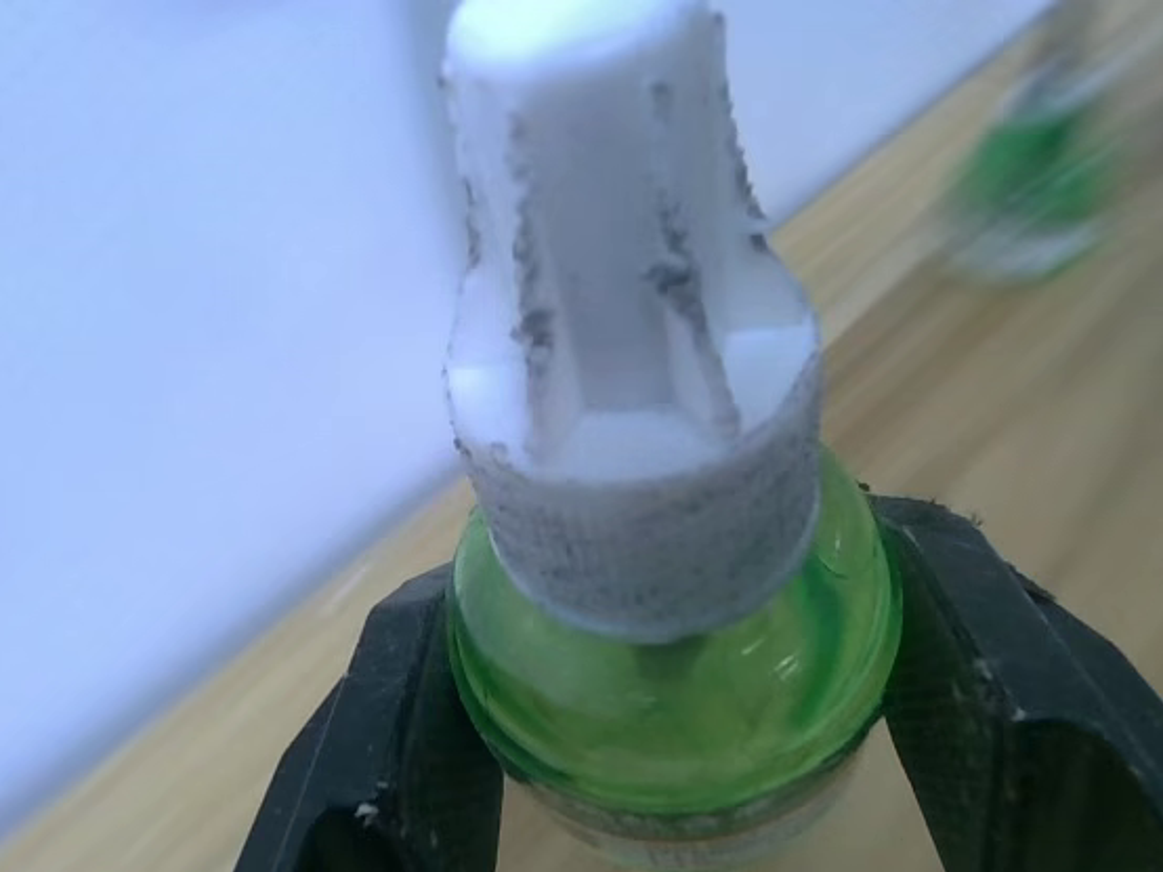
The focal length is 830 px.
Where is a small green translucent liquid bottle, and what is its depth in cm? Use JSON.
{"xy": [687, 755], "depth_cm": 6.8}
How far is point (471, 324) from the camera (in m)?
0.06
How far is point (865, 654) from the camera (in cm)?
7.0
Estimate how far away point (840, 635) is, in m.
0.07
